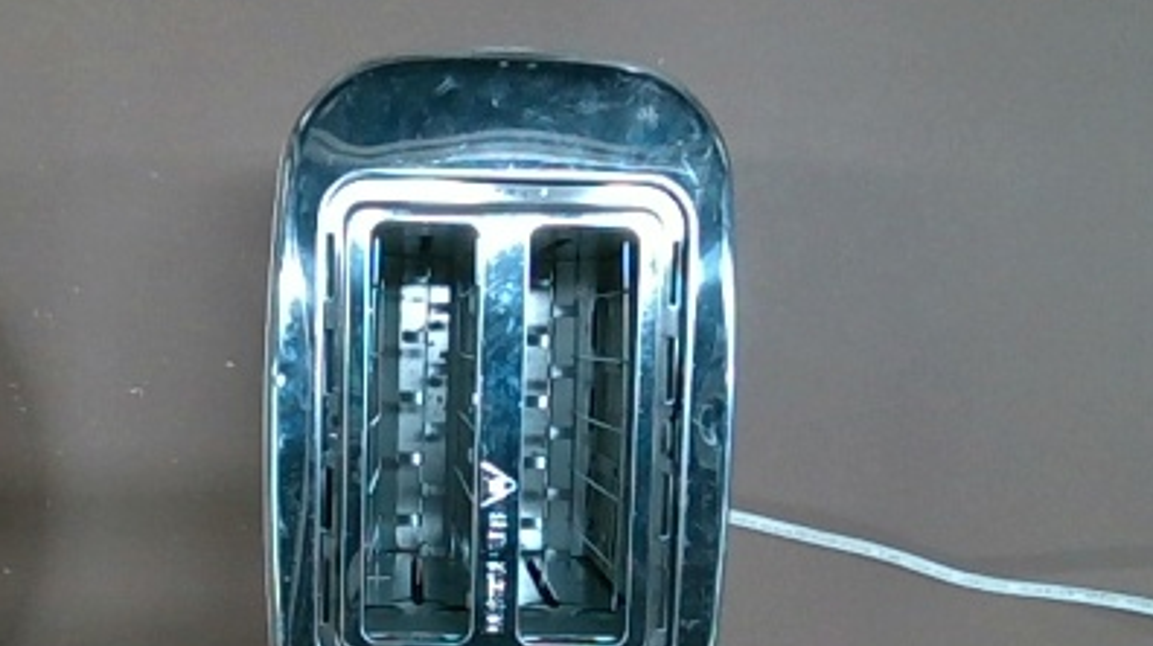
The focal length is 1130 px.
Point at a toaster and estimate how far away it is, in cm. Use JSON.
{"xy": [505, 260], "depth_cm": 36.7}
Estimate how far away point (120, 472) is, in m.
0.556
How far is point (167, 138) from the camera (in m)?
0.541
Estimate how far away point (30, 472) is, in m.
0.557
